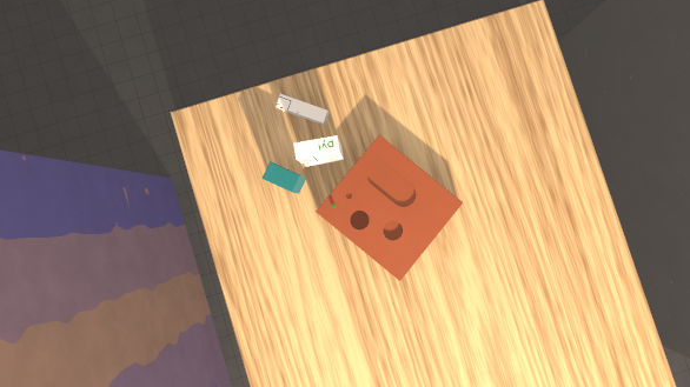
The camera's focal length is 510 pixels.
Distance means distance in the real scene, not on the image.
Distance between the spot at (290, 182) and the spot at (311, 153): 6 centimetres
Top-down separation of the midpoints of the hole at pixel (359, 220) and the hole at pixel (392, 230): 5 centimetres
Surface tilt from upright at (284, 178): 90°
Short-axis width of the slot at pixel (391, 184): 4 centimetres
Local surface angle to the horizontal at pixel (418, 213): 0°
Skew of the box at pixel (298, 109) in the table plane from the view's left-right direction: 20°
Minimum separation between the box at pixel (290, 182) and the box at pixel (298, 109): 8 centimetres
